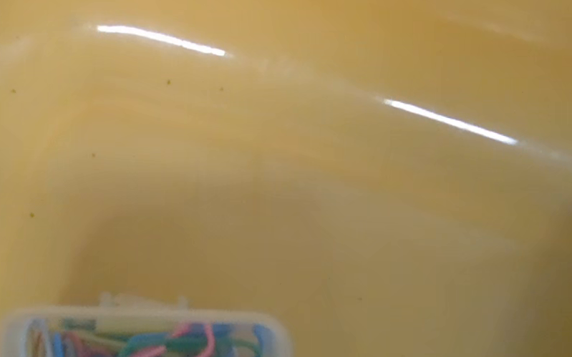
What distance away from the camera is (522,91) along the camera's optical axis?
11.4cm

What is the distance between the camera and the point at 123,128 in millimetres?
99

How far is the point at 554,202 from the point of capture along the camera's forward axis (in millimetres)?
114

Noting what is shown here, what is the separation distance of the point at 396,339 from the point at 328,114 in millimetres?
46

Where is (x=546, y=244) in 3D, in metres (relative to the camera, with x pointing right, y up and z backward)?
(0.051, -0.014, -0.114)

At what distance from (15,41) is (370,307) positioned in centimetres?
9.1

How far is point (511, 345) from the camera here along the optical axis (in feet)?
0.358

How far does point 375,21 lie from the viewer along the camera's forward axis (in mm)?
110

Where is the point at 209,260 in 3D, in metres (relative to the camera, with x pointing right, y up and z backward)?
(-0.017, -0.016, -0.100)

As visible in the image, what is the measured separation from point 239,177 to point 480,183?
4.9 centimetres

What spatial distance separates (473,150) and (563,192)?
2.0cm

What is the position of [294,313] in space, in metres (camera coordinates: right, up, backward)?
(0.001, -0.026, -0.101)

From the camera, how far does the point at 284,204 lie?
0.343ft

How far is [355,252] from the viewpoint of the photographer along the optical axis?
106mm

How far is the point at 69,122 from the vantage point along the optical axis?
0.098m

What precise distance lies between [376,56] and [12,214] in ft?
0.271

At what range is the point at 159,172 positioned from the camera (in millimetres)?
100

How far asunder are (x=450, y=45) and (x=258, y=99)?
4.0 cm
